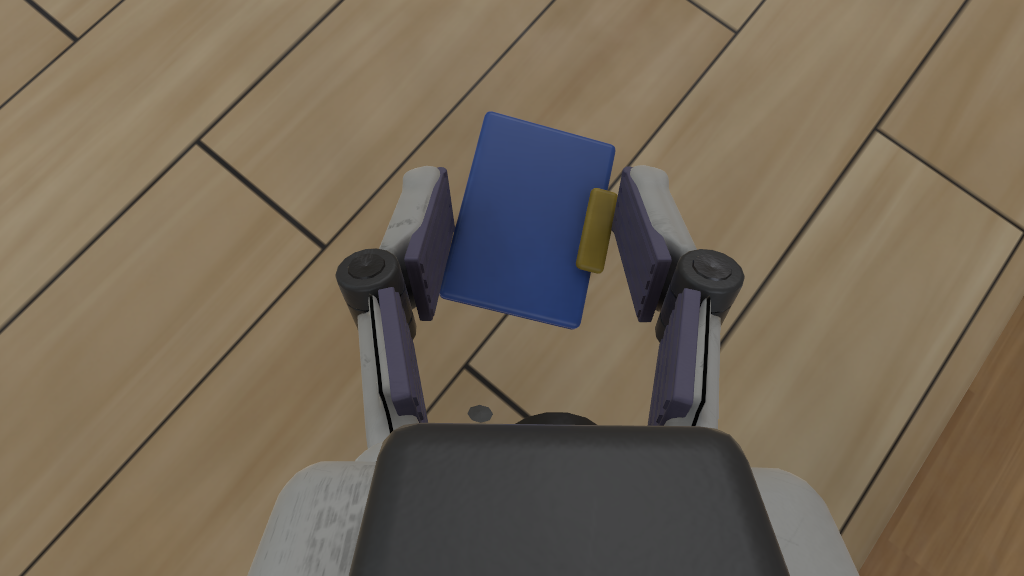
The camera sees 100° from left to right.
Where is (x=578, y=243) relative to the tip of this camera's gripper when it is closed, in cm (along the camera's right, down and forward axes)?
(1.6, 0.5, 1.6)

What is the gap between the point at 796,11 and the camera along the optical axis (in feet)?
0.88

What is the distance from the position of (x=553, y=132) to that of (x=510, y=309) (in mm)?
66

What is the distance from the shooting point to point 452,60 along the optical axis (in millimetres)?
257

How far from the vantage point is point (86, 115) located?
247 millimetres

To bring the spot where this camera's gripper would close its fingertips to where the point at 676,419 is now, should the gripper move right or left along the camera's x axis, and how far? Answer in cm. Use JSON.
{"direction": "right", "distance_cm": 2.4}

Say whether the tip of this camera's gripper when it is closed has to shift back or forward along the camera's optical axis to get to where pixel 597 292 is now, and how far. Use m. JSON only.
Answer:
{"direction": "forward", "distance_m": 0.100}

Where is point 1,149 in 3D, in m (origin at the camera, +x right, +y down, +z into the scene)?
(-0.288, -0.078, 0.242)

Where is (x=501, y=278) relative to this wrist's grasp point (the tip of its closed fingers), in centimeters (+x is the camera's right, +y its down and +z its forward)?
(-1.0, 1.8, 1.1)

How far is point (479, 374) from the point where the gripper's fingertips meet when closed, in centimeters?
11.6

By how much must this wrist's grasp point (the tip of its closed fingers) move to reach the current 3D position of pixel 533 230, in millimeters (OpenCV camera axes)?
(1, 1, 15)

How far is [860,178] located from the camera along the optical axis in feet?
0.82

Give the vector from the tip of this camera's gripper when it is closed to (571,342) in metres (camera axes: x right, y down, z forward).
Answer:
(0.025, 0.050, 0.095)

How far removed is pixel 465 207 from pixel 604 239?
0.161ft

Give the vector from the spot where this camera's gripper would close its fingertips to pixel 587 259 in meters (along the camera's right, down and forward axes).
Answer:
(0.019, 0.011, 0.011)

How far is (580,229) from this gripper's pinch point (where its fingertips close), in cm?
2.4

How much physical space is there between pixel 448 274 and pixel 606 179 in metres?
0.07

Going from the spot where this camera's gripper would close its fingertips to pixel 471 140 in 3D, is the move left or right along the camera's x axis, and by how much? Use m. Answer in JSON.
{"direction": "left", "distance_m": 0.030}

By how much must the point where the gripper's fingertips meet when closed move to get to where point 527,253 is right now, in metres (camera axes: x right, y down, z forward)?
(-0.002, 0.009, 0.013)

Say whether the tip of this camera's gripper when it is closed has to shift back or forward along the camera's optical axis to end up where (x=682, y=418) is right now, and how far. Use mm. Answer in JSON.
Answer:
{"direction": "back", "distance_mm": 54}
